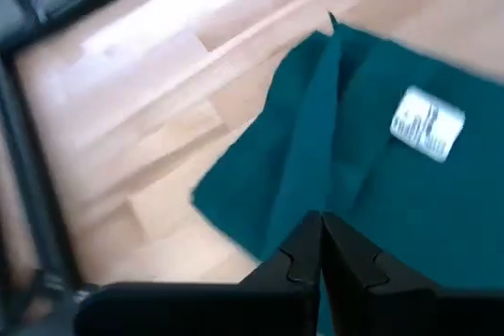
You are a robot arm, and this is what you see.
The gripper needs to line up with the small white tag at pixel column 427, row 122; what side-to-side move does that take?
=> right by 3.9 inches
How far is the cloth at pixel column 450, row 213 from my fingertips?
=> roughly 6.2 inches
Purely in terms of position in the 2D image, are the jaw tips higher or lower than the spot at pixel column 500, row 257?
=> higher
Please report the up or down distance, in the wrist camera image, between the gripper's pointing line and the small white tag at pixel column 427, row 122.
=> up by 0.4 inches
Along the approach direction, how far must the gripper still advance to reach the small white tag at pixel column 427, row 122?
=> roughly 5.5 inches
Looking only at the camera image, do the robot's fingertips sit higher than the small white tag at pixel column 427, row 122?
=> no
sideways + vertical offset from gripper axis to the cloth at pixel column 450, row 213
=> right by 4.3 inches; down by 2.0 inches
